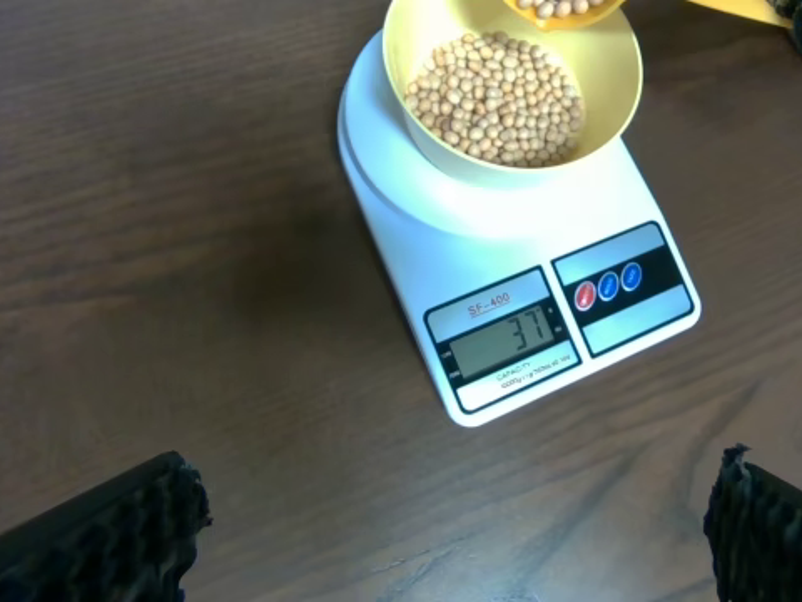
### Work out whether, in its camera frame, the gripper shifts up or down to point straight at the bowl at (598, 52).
up

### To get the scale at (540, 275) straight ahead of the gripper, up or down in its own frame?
down

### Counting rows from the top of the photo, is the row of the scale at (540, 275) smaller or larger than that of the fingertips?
smaller

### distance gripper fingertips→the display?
about 18.5 cm

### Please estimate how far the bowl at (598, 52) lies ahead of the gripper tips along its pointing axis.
about 22.7 cm

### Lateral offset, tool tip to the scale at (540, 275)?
right: 4.1 cm

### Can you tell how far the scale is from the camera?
about 28.2 cm

